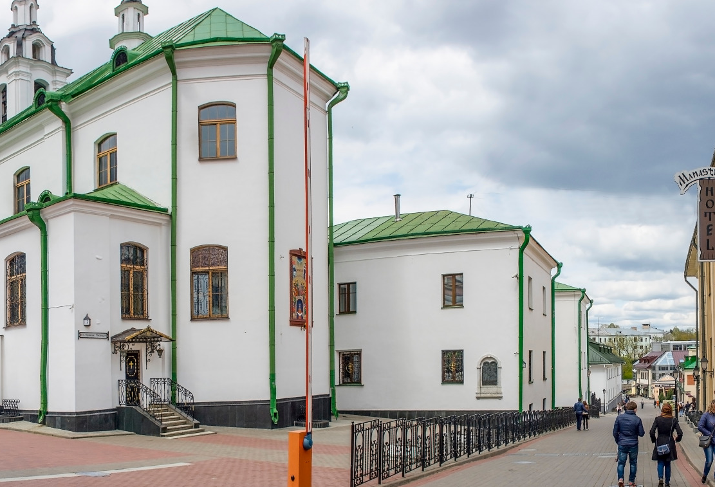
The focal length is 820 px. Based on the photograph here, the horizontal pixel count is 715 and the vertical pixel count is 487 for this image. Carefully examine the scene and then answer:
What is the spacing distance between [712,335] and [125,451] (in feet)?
77.4

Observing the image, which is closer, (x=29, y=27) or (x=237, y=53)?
(x=237, y=53)

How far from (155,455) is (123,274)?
25.5 ft

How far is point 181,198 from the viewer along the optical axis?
84.2ft

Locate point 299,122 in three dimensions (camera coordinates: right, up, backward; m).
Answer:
(-1.95, 4.01, -27.48)

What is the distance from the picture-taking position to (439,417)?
57.0 ft

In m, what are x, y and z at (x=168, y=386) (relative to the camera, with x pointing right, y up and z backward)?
(-5.76, -4.36, -24.49)

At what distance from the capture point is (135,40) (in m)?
39.9

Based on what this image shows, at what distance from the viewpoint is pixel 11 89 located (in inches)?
1821

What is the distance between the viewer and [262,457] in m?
17.9

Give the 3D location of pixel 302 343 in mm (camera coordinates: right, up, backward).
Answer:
(-1803, -3249, -26332)

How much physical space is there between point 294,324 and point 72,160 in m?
10.7

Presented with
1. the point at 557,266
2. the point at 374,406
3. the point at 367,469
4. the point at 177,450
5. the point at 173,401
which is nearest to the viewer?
the point at 367,469

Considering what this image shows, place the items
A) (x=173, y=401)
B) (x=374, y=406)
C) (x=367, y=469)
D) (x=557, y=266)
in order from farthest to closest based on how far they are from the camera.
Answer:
(x=557, y=266)
(x=374, y=406)
(x=173, y=401)
(x=367, y=469)

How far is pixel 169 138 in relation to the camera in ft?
84.8

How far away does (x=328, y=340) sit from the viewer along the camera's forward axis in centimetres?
2861

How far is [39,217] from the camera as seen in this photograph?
77.6 feet

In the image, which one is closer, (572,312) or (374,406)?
(374,406)

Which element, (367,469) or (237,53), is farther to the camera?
(237,53)

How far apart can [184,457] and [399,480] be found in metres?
5.42

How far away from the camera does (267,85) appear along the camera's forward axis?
25857 mm

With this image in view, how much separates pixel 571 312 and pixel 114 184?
31.4m

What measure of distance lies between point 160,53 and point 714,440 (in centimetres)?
1888
